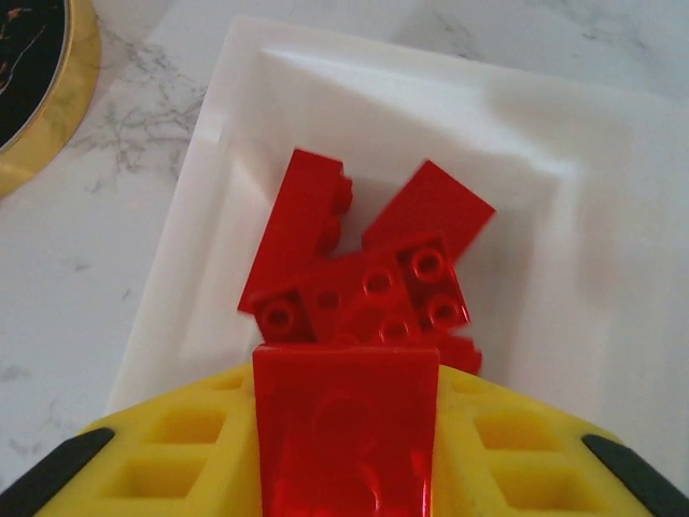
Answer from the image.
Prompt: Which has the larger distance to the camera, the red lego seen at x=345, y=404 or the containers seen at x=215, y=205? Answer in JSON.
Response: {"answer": "containers"}

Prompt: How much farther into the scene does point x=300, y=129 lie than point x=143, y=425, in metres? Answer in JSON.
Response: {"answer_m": 0.083}

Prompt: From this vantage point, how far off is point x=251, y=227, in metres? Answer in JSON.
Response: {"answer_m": 0.144}

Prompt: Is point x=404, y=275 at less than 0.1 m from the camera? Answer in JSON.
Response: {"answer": false}

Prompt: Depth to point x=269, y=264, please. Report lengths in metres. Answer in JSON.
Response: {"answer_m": 0.150}

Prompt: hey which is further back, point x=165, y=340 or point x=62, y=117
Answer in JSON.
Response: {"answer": "point x=62, y=117"}

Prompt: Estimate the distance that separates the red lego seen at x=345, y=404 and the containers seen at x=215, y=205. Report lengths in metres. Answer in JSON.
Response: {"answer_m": 0.066}

